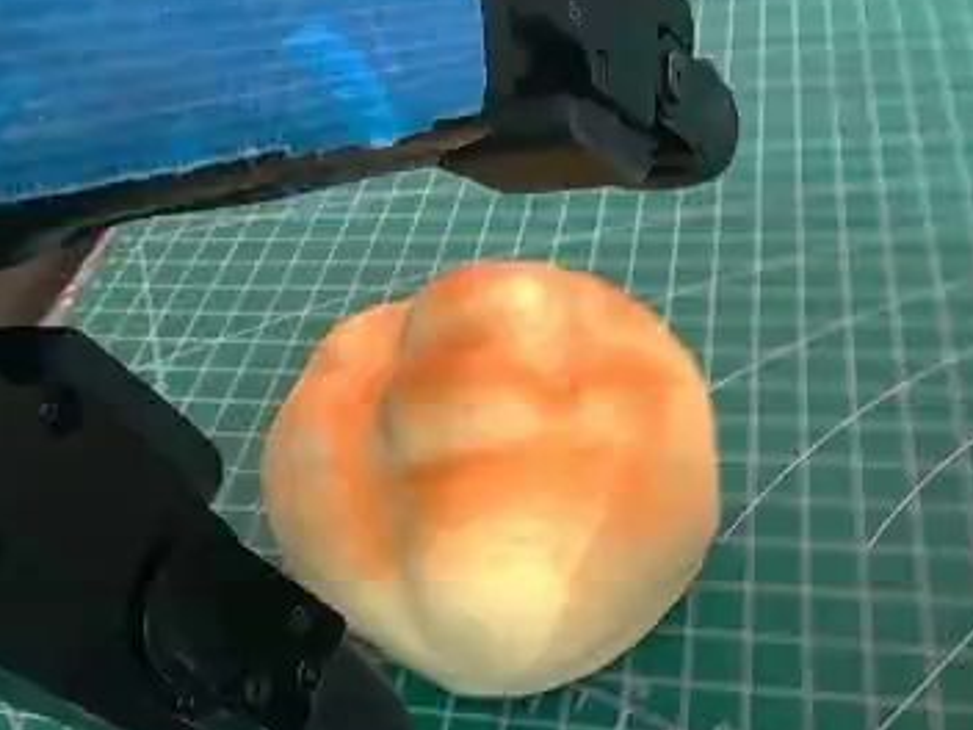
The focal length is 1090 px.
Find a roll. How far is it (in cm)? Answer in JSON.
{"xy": [496, 471], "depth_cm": 16.3}
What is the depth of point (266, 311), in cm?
26.7
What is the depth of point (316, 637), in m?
0.102
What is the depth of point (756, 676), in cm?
17.8
